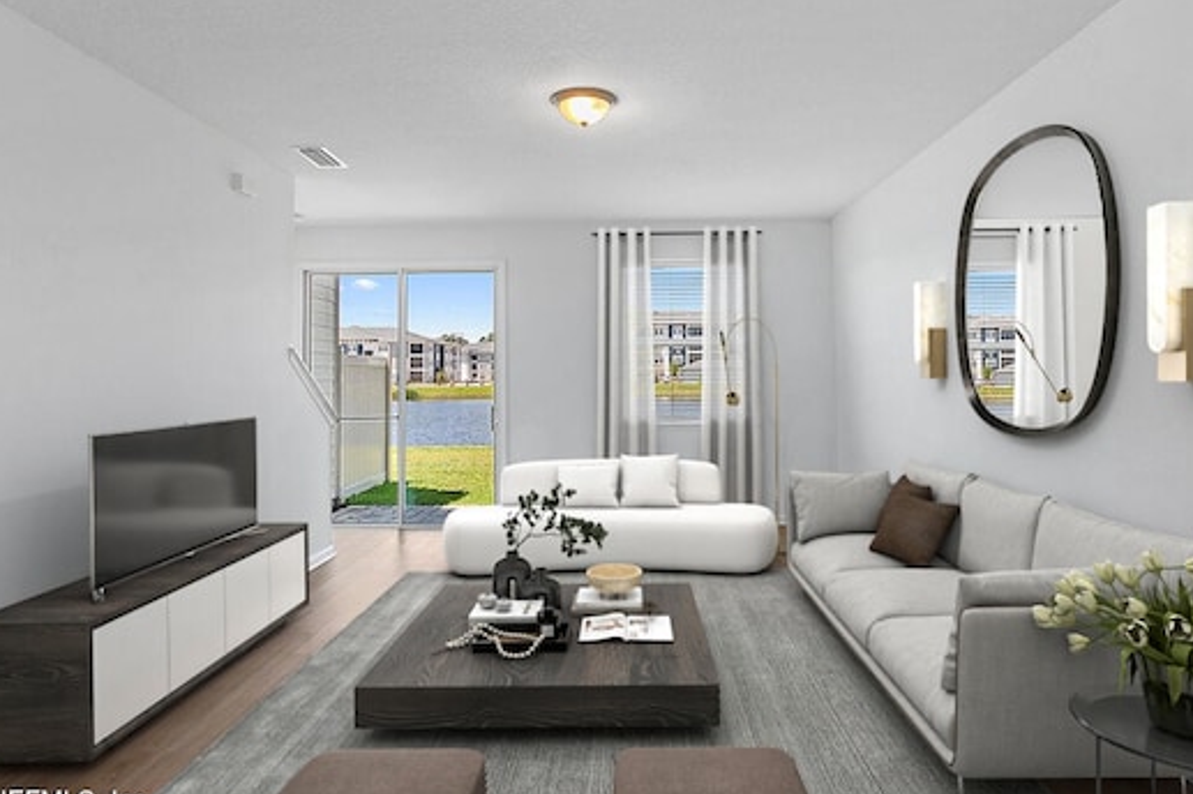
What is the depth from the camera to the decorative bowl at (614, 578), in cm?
396.6
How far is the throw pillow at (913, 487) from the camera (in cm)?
453.9
